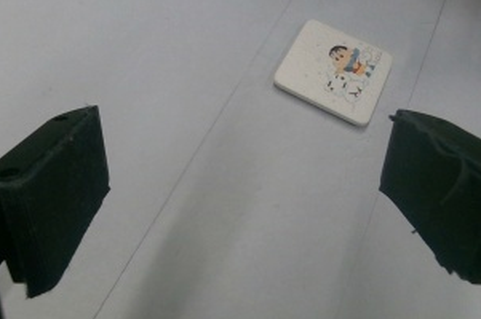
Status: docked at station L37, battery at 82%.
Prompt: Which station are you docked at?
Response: Station L37

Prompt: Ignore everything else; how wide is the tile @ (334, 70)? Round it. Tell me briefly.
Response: The true width of the tile @ (334, 70) is 0.06 m.

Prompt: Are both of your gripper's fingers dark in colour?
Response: Yes, both are dark.

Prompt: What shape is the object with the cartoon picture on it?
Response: Square with rounded corners

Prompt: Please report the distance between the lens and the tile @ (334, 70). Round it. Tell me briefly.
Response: The scene depth at the tile @ (334, 70) is 0.20 m.

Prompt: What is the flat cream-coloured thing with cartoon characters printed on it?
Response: It looks like a coaster or small tile.

